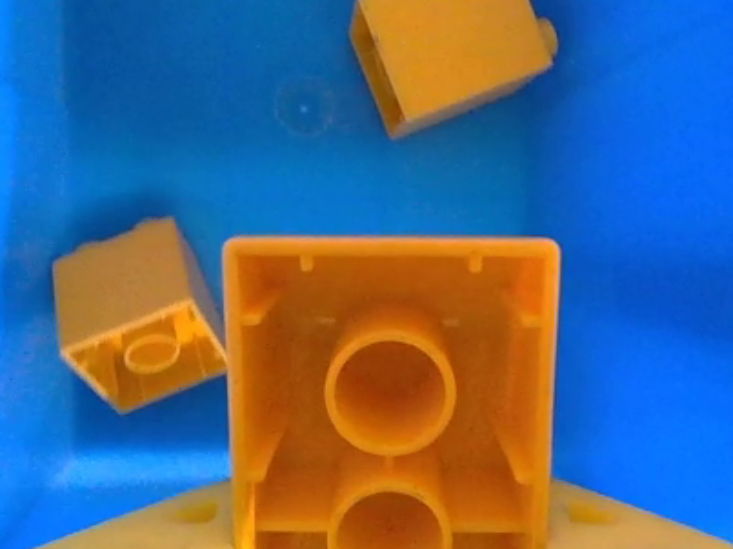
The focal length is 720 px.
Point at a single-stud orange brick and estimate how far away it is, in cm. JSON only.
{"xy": [135, 308], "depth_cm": 16.4}
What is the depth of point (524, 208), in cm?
20.1
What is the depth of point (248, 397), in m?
0.072
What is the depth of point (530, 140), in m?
0.201
